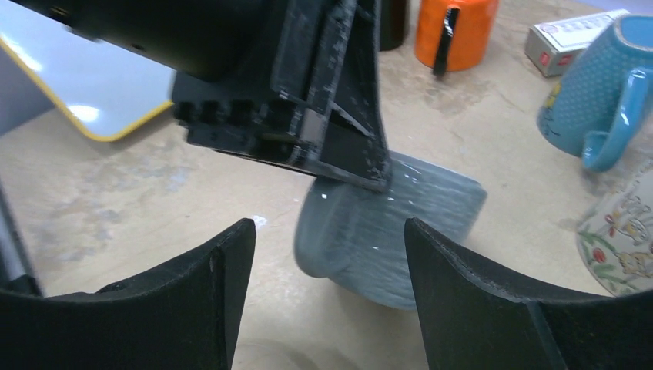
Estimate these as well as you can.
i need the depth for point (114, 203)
Roughly 34.0 cm.
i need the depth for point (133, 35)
Roughly 8.7 cm.
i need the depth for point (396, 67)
Roughly 41.4 cm.
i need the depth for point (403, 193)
Roughly 18.3 cm.
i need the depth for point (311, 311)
Roughly 26.4 cm.
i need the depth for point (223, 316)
Roughly 10.6 cm.
